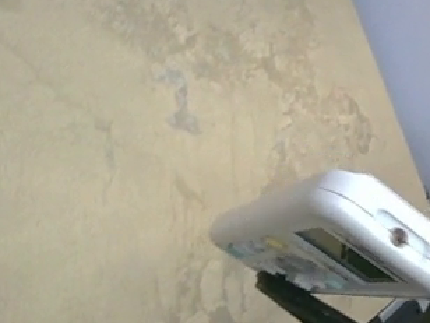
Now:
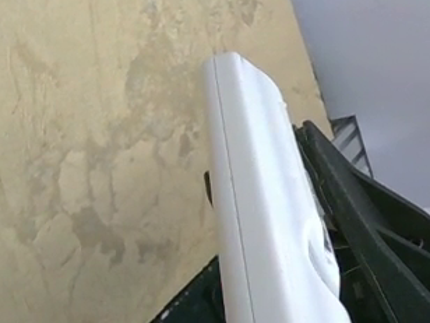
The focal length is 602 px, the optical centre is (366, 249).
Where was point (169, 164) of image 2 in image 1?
hidden
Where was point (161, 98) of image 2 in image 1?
hidden
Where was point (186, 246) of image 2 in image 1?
out of view
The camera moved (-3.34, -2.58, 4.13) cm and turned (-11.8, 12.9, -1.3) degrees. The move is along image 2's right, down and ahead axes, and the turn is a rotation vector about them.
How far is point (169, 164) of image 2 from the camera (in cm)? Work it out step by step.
Same point in image 1: hidden, so can't triangulate
Estimated depth ≈ 48.3 cm
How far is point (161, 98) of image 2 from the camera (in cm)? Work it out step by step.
Same point in image 1: hidden, so can't triangulate
Estimated depth ≈ 48.2 cm
